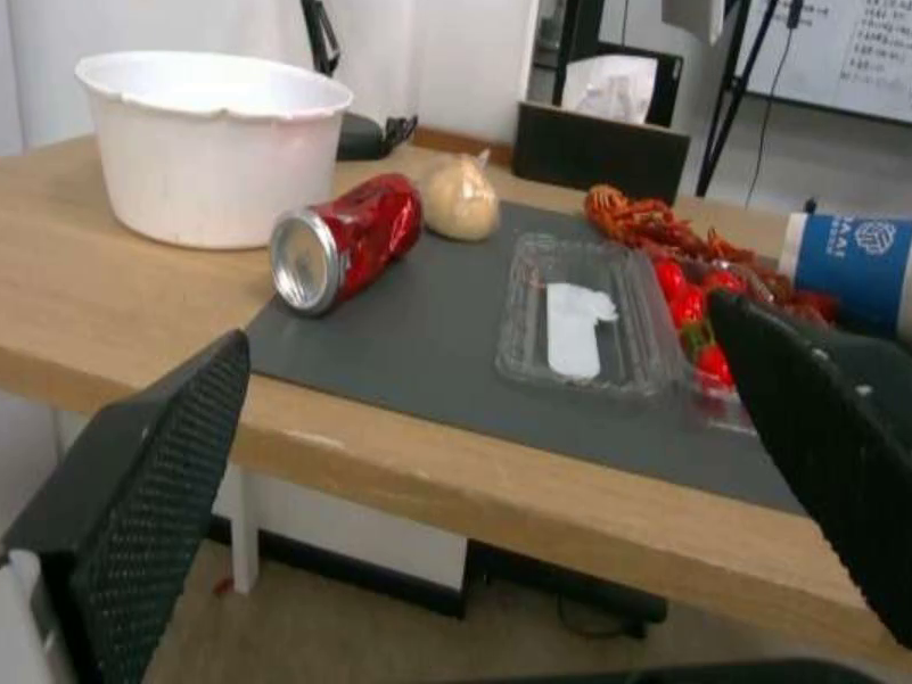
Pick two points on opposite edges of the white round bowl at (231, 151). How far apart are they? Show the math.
Real size ≈ 18.6 cm
Edges: (99, 145), (335, 157)
Apparent size = √((335 - 99)² + (157 - 145)²) = 236 px
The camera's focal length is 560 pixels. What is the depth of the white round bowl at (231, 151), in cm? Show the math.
Depth = focal length · real size / apparent size = 560 · 18.6 / 236 = 44.1 cm
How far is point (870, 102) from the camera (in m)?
2.324
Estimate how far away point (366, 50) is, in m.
0.893
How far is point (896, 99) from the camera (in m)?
2.302
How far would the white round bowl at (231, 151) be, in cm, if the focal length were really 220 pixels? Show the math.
Depth = focal length · real size / apparent size = 220 · 18.6 / 236 = 17.3 cm
